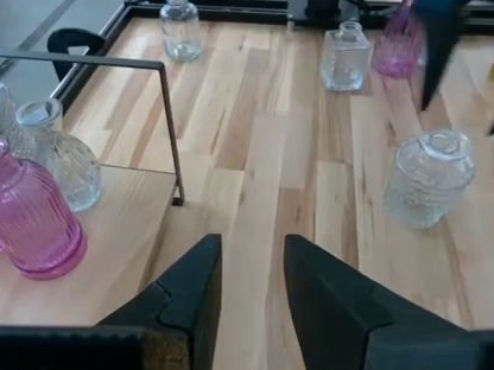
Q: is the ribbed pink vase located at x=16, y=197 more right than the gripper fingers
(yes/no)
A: No.
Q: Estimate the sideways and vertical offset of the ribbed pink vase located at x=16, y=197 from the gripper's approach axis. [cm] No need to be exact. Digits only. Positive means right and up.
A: -16, -5
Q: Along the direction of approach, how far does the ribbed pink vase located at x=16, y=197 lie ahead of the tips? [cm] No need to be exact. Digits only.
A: 16
